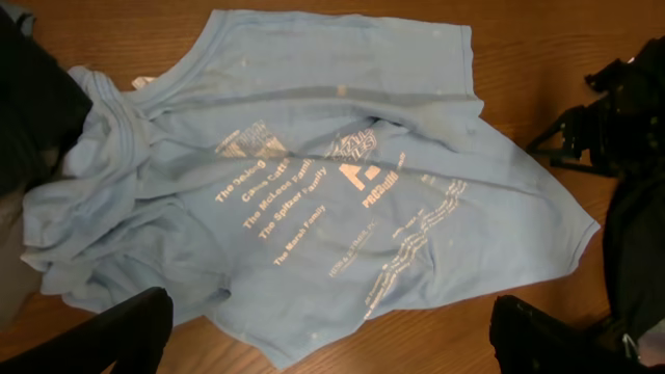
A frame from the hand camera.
What's the as-the-crow-flies distance from pixel (x=179, y=256) to pixel (x=642, y=35) (centimetres)? A rough figure will do. -> 89 cm.
What's the z-distance of pixel (x=636, y=260) from the camera (centimetres)? A rough figure will do. -> 61 cm.
What's the depth of pixel (x=639, y=100) in this frame (centimetres)? A rough figure will do. -> 40 cm.
Given pixel (x=617, y=319) and pixel (x=373, y=63), return the one farther from the camera. -> Pixel (x=617, y=319).
Please determine how far apart pixel (x=373, y=63) and pixel (x=636, y=260) are. Answer in centimetres. A rough figure will do. -> 61 cm.
